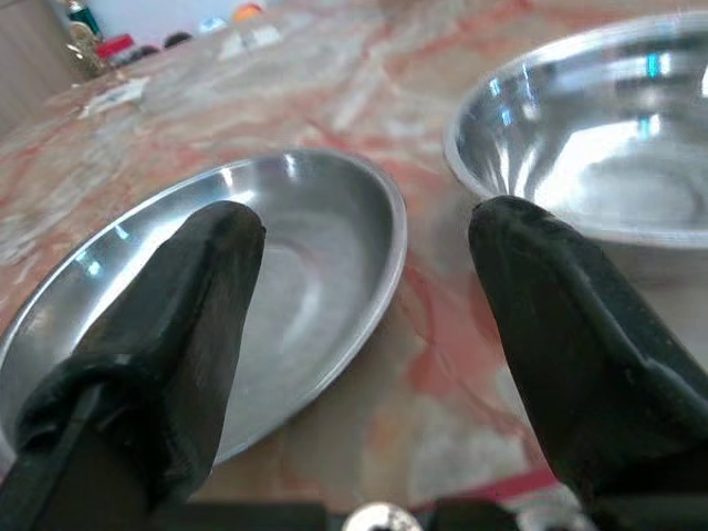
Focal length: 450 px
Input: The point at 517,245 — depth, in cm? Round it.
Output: Close to 8 centimeters.
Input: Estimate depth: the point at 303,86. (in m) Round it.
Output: It's about 0.42 meters away.
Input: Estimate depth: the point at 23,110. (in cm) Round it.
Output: Its depth is about 95 centimeters.
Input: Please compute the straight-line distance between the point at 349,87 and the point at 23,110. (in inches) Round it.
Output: About 36 inches apart.
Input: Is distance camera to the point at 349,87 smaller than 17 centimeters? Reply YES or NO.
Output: NO.
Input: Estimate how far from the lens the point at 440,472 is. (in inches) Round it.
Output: The point at 440,472 sits about 5 inches away.
